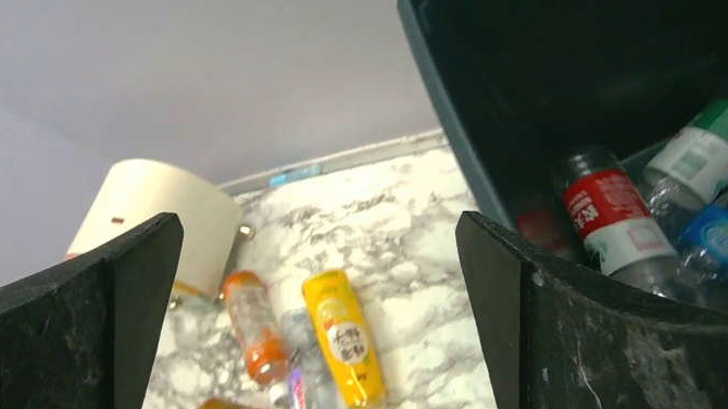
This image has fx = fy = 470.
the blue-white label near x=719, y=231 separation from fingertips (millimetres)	411
